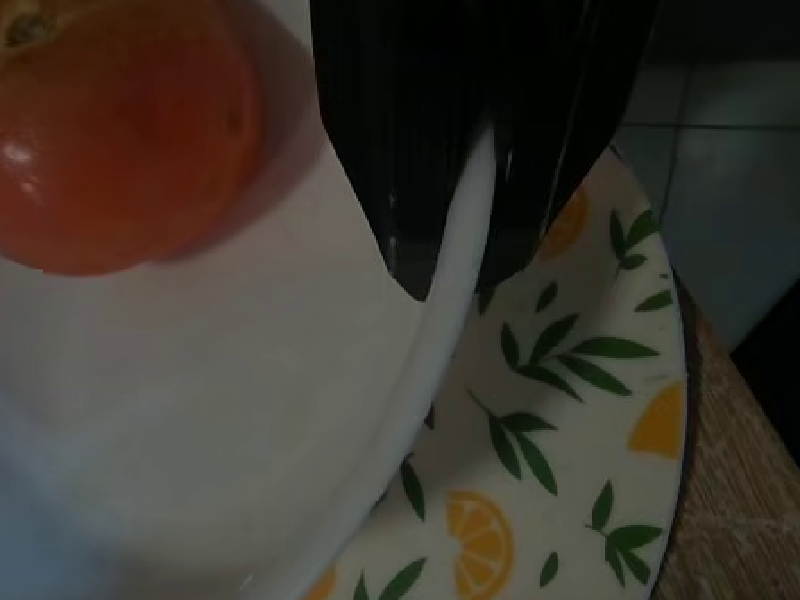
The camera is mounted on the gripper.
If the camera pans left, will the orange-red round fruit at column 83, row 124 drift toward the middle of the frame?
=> Yes
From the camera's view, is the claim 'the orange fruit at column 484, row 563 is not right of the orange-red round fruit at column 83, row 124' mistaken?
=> Yes
